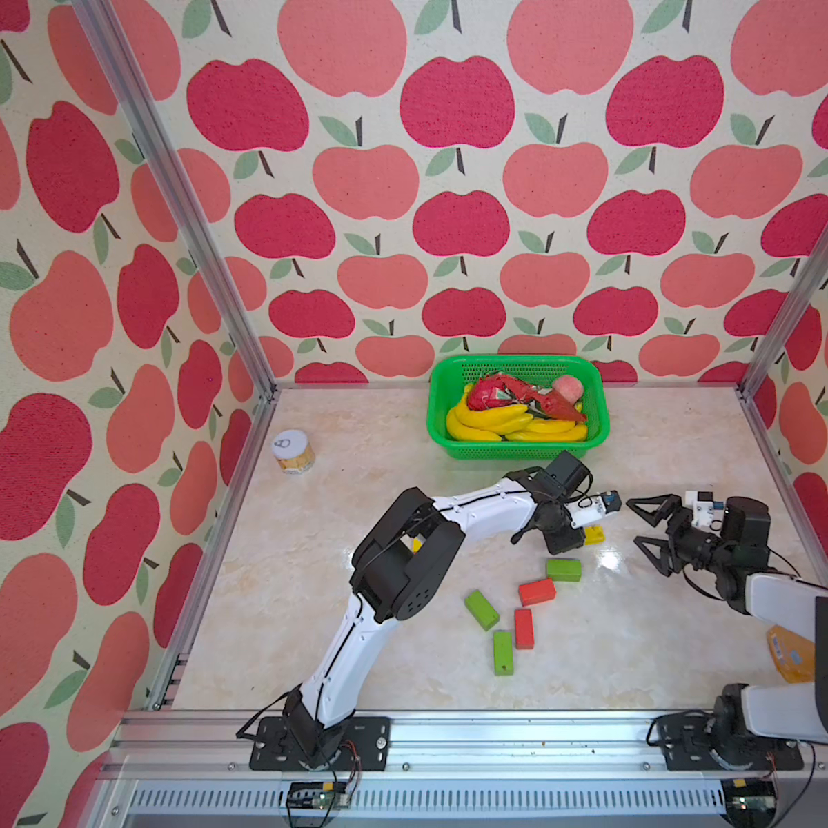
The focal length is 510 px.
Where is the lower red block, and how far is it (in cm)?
(524, 618), 86.3 cm
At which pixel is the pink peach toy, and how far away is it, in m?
(570, 386), 1.134 m
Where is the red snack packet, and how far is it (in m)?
(489, 391), 1.106 m
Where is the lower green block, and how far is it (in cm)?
(503, 653), 82.5 cm
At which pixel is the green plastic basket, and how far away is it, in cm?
(448, 375), 115.3 cm
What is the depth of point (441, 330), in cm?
115.6
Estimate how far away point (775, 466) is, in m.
1.139
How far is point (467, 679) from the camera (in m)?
0.817
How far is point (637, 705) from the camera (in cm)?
79.3
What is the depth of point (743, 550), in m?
0.724
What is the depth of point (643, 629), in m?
0.874
